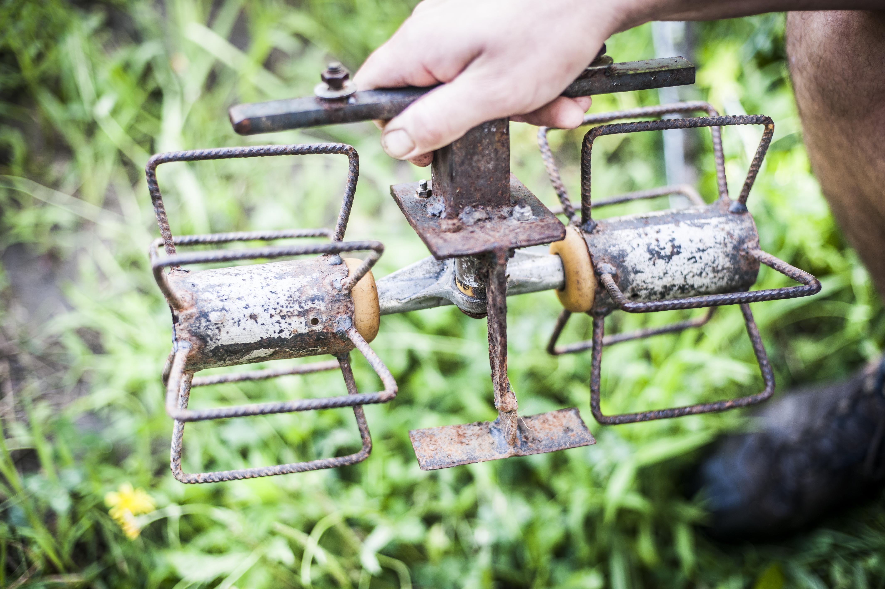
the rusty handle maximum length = 21.0 cm
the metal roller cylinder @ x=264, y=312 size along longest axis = 9.9 cm
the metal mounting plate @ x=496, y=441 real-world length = 8.9 cm
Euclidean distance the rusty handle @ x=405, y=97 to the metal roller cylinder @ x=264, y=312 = 12.3 cm
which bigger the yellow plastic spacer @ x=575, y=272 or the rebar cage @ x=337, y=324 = the rebar cage
